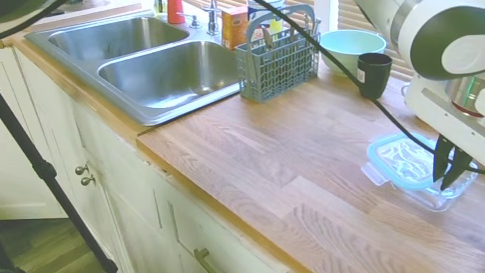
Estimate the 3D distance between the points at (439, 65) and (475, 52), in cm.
3.6
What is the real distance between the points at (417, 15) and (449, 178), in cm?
29.2
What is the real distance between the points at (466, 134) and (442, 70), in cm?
16.5
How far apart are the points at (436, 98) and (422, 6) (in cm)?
19.6
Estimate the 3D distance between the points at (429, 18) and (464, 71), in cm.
6.8
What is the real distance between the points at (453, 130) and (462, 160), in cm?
4.7
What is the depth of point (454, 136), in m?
0.529
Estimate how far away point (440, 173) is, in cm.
58.5
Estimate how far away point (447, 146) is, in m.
0.556
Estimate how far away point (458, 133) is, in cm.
52.2
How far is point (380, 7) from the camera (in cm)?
44.0
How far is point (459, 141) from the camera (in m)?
0.524
